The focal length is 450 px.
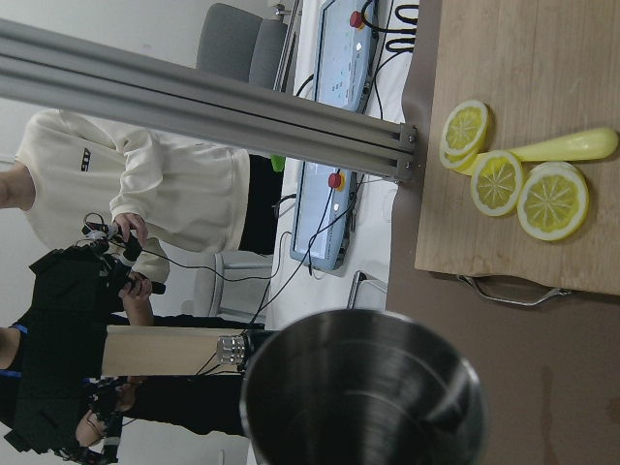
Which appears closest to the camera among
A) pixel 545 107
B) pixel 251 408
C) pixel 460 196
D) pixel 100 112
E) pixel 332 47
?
pixel 251 408

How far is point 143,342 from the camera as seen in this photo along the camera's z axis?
1015mm

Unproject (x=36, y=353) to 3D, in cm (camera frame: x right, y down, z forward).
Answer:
(-56.9, 24.5, 93.2)

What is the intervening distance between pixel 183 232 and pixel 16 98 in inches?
40.31

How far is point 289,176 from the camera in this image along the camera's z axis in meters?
1.200

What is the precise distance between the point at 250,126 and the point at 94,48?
153mm

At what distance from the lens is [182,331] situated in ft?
3.566

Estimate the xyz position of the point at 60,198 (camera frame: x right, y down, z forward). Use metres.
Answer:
(-0.720, -0.107, 1.296)

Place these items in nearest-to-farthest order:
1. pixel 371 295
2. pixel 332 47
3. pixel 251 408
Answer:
1. pixel 251 408
2. pixel 371 295
3. pixel 332 47

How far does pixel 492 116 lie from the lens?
1.379 ft

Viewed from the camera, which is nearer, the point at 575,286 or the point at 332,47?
the point at 575,286

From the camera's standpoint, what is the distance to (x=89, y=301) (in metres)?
0.970

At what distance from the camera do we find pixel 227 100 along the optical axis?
0.449 metres

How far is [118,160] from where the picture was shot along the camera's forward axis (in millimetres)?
1322

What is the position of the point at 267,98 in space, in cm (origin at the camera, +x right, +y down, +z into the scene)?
(-4.4, -14.1, 46.6)

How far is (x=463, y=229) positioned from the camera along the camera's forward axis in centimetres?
43.6

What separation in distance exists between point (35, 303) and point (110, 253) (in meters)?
0.267

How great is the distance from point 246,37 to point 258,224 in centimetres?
110.8

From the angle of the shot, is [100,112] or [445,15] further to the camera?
[445,15]

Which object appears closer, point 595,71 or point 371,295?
point 595,71

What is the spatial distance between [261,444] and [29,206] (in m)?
1.394

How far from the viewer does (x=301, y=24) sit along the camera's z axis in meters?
1.234

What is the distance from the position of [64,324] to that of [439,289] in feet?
2.690
